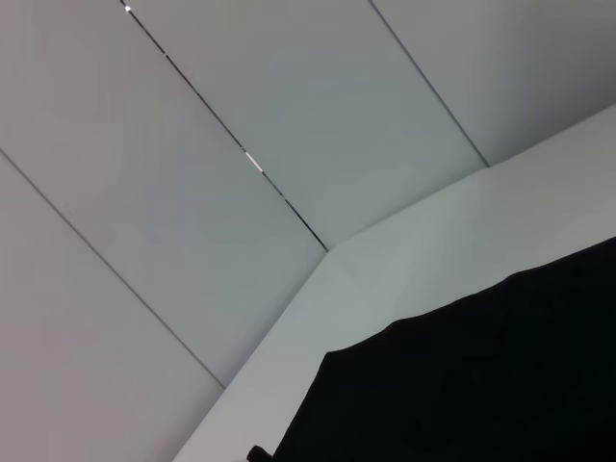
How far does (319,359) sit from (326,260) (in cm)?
41.5

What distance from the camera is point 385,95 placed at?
1.03m

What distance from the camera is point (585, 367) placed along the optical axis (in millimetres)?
446

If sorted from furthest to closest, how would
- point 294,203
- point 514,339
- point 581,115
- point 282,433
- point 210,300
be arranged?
point 294,203
point 210,300
point 581,115
point 282,433
point 514,339

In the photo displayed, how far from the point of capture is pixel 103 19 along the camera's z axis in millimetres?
1077

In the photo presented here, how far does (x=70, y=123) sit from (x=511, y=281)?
29.40 inches

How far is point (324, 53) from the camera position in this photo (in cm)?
103.2

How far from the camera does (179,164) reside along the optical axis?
3.583 ft

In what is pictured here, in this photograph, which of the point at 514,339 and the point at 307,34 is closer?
the point at 514,339

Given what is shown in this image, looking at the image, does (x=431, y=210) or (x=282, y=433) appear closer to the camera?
(x=282, y=433)

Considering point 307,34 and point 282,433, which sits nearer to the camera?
point 282,433

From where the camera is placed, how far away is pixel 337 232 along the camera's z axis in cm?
122.8

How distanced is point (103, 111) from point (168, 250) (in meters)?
0.27

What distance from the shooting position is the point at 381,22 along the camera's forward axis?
0.96m

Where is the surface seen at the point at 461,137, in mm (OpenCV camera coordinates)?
(256, -167, 1014)

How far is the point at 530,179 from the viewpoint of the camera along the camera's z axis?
0.84 m

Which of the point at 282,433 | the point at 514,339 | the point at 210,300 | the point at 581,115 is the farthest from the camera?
the point at 210,300

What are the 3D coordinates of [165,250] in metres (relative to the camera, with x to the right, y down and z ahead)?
(-0.260, 0.030, 1.021)

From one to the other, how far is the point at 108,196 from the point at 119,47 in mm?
298

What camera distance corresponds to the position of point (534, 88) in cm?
92.3

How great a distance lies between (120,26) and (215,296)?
1.752ft

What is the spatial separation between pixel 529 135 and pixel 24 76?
82.8cm

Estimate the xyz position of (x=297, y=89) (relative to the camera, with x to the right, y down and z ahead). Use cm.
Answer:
(-3.0, -27.0, 108.9)
